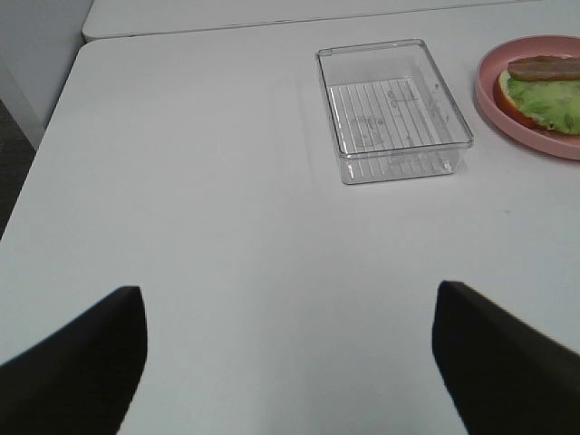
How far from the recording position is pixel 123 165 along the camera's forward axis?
1.676 ft

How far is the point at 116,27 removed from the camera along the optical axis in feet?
2.33

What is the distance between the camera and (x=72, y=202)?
1.569ft

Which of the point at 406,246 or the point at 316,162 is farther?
the point at 316,162

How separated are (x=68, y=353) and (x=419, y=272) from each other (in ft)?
1.17

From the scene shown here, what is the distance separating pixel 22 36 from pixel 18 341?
1.198 feet

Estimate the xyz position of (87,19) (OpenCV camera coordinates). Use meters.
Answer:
(-0.325, -0.289, 0.732)

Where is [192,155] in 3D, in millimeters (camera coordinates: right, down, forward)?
(-110, -49, 515)

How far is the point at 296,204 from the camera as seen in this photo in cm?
46.1

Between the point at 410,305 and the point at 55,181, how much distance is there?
0.40m

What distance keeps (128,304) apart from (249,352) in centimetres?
27.3

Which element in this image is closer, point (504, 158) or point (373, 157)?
point (373, 157)

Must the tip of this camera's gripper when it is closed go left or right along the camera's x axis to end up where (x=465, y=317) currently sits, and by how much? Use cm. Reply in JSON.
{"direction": "right", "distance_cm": 4.0}

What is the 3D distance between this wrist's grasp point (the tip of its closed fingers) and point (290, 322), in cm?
26.6

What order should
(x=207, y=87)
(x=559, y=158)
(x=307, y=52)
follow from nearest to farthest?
1. (x=559, y=158)
2. (x=207, y=87)
3. (x=307, y=52)

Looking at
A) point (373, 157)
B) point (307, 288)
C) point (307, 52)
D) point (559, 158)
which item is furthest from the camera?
point (307, 52)

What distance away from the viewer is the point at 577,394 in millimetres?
69

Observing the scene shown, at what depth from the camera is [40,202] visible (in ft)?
1.58

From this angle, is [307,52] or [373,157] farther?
[307,52]

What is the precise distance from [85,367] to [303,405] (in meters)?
0.28

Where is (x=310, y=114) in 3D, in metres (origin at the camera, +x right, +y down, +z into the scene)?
(0.027, -0.103, 0.552)

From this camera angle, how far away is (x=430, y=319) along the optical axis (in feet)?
1.22

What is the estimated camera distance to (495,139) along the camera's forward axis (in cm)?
50.8

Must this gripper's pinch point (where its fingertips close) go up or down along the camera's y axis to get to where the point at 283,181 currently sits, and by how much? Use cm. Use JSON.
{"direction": "up", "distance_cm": 4.9}

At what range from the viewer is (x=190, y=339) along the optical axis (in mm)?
372

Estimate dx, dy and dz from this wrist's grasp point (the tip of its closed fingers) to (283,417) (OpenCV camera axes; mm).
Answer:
(-4, 129, 208)

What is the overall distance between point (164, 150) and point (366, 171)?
0.23 m
